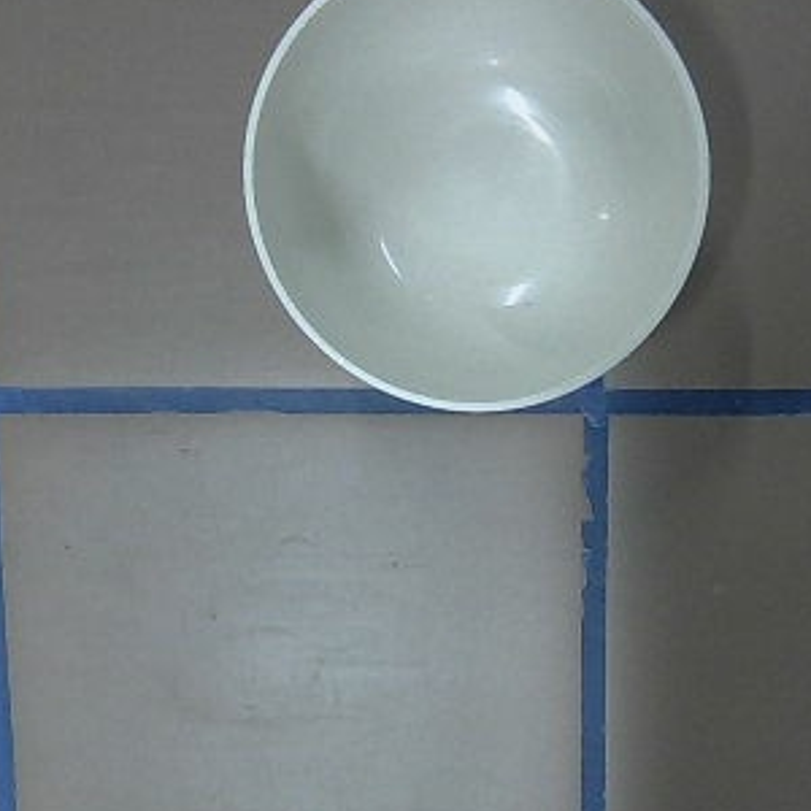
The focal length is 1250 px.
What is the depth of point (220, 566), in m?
0.497
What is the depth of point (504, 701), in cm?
50.3
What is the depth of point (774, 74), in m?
0.466
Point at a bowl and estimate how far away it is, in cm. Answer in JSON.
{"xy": [477, 168], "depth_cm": 47.1}
